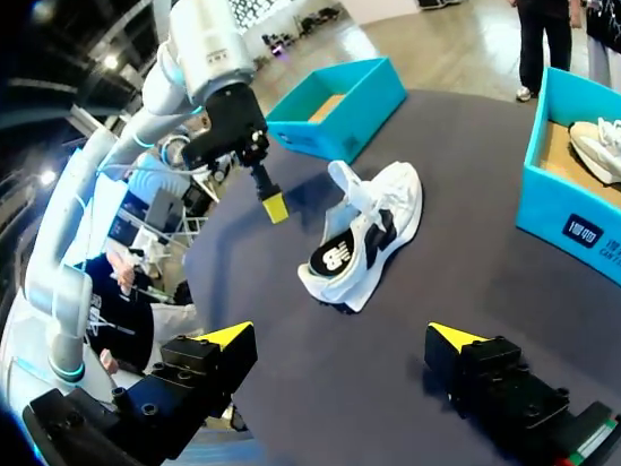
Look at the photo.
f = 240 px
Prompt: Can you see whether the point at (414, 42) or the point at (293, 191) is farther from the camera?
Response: The point at (414, 42).

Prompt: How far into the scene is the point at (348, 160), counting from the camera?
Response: 56.6 centimetres.

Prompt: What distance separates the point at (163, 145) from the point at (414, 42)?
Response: 378.9 centimetres.

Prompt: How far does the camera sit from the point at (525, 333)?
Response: 20.0 centimetres.

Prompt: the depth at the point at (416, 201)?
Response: 37.6 centimetres.

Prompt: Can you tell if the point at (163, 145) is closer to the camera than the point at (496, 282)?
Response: No.

